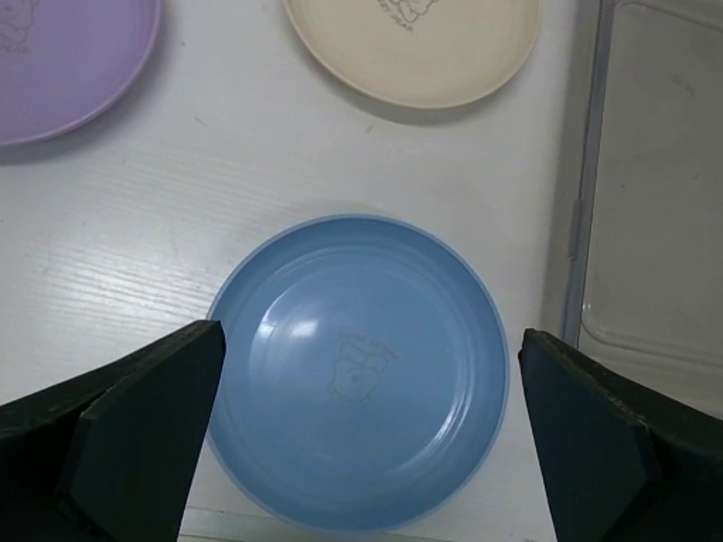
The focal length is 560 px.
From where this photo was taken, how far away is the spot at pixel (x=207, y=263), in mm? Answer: 367
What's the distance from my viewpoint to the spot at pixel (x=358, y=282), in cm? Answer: 37.4
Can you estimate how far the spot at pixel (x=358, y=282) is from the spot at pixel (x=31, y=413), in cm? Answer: 29.3
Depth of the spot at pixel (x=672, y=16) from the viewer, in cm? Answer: 46.1
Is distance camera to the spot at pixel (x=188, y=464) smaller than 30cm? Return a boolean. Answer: true
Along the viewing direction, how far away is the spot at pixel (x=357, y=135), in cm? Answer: 39.6
